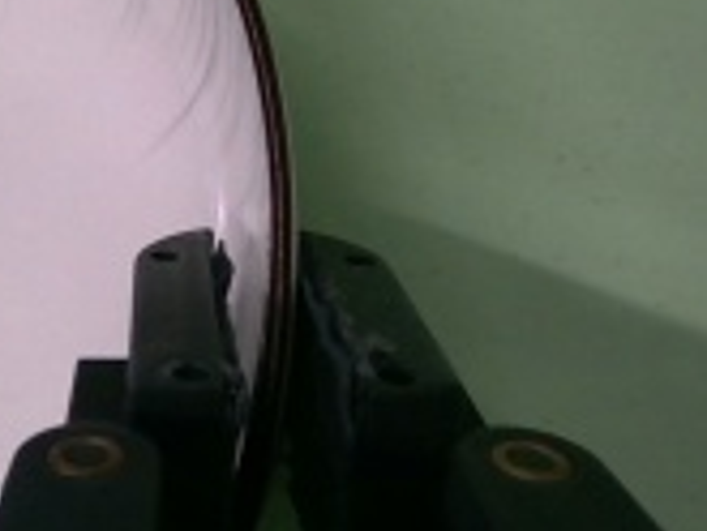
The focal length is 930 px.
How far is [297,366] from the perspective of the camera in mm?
86

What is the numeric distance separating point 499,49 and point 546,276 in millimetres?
29

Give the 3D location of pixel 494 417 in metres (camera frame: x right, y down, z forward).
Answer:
(0.015, 0.017, 0.112)

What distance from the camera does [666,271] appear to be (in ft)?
0.36

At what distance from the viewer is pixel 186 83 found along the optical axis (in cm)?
11.1

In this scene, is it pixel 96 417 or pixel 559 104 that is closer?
pixel 96 417

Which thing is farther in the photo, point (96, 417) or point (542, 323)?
point (542, 323)

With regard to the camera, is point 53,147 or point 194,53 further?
point 53,147

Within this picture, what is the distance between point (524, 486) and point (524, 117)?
6.0 centimetres

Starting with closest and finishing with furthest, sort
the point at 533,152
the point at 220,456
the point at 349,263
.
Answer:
the point at 220,456 < the point at 349,263 < the point at 533,152

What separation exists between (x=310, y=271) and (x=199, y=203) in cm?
2.3

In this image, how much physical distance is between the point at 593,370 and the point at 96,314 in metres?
0.06

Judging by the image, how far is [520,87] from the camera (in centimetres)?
11.9

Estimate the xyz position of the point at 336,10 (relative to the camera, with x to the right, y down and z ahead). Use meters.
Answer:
(-0.003, -0.035, 0.131)

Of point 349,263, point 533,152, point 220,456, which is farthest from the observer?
point 533,152

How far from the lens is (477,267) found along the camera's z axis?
0.381 ft

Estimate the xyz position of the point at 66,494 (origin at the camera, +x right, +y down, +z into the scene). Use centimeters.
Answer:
(-2.0, 1.6, 6.3)

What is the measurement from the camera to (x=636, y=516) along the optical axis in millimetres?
68

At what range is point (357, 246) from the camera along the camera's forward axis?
11.2cm

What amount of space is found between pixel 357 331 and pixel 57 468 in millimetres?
28

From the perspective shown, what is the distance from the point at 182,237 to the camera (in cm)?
9.9

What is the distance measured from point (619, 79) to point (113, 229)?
64 mm

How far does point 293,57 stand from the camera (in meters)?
0.13
